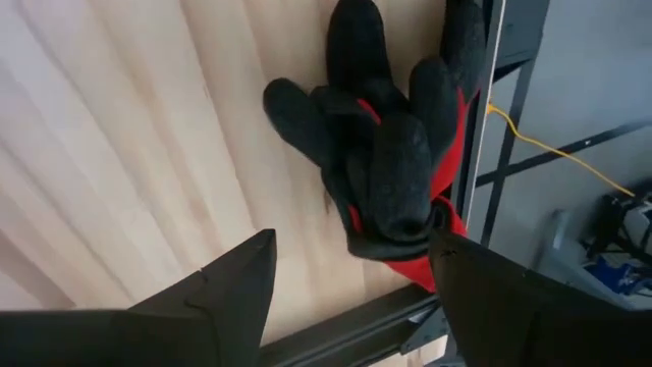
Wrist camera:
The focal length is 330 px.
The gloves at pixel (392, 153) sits 2in from the gripper's fingertips.
